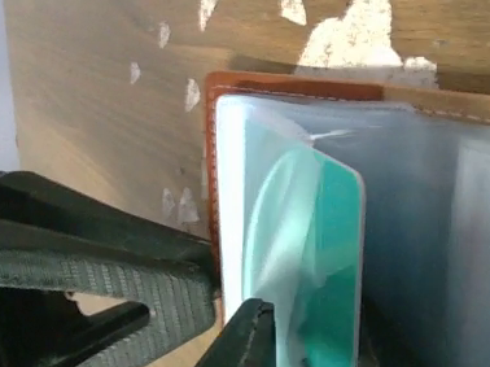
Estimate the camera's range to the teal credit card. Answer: 92 millimetres
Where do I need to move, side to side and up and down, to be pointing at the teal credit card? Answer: left: 1 millimetre and up: 24 millimetres
